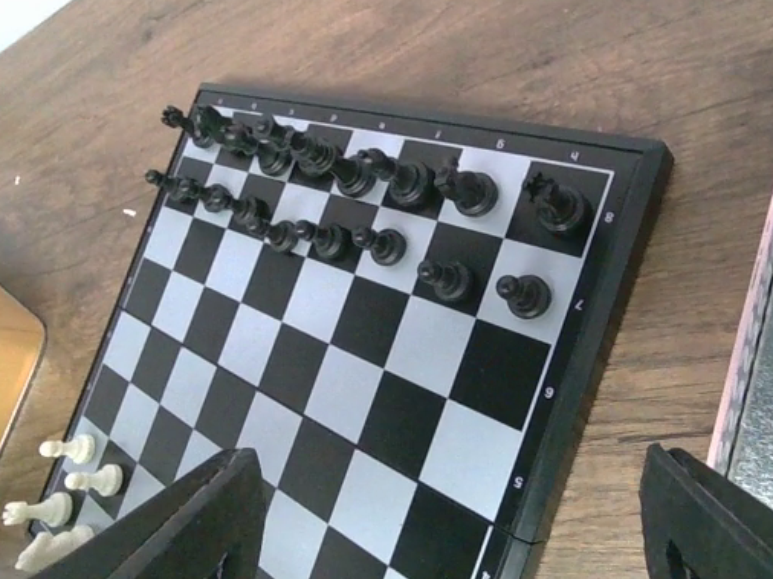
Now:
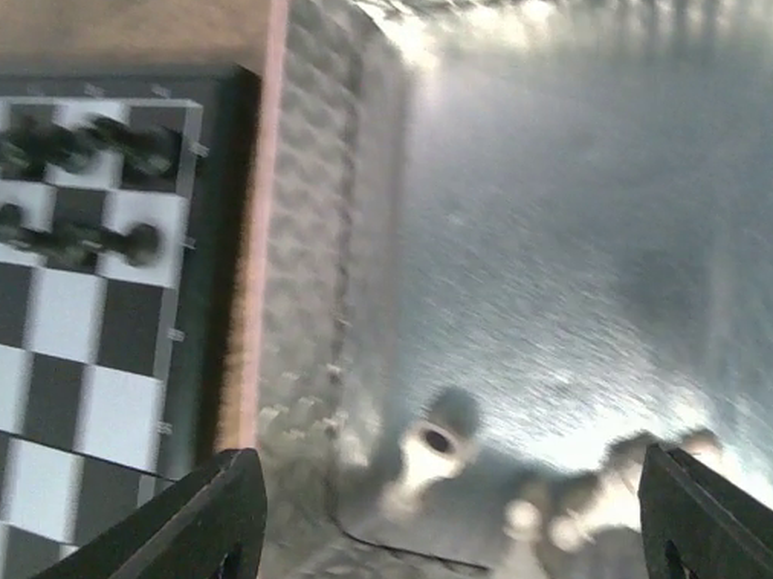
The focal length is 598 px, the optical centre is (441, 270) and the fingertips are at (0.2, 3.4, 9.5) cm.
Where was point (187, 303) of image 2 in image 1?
[565, 363]
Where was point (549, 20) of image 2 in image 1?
out of view
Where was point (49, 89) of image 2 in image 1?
[456, 136]
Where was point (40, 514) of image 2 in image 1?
[368, 527]
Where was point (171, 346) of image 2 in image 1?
[536, 401]
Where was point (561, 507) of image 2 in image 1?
out of view
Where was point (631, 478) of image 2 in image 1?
out of view
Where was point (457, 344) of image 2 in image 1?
out of view
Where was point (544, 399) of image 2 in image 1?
out of view
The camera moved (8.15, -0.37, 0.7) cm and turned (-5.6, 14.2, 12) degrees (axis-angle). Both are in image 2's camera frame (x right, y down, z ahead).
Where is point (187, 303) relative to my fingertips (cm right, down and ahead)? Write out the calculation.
In image 1: (565, 363)
Lens distortion: small
Corrected for the turn = (565, 363) rotated by (5.6, -14.2, -12) degrees = (426, 291)
Parallax in x = 426 - 187 = 239 px
Pixels from centre = 426 - 441 = -15 px
Depth = (focal length × move right - pixels from centre × move ahead) / parallax = (598 × 8.15 - (-15) × 0.7) / 239 = (4873.7 - (-10.5)) / 239 = 4884.2 / 239 = 20.4 cm
Right of the camera = (x - centre x) × depth / focal length = (187 - 441) × 20.4 / 598 = -8.7 cm
Down from the camera = (y - centre y) × depth / focal length = (303 - 270) × 20.4 / 598 = 1.1 cm
From the fingertips = (right, down, depth) - fingertips = (-8.7, 1.1, 20.4) - (0.2, 3.4, 9.5) = (-8.9, -2.3, 10.9) cm
Between the fingers? no
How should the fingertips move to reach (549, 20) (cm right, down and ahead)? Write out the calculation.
In image 1: out of view, so can't triangulate
Depth ≈ 18.0 cm
Right of the camera = (x - centre x) × depth / focal length = (549 - 441) × 18.0 / 598 = 3.3 cm
Down from the camera = (y - centre y) × depth / focal length = (20 - 270) × 18.0 / 598 = -7.5 cm
From the fingertips = (right, down, depth) - fingertips = (3.3, -7.5, 18.0) - (0.2, 3.4, 9.5) = (3.1, -10.9, 8.5) cm
Between the fingers? no
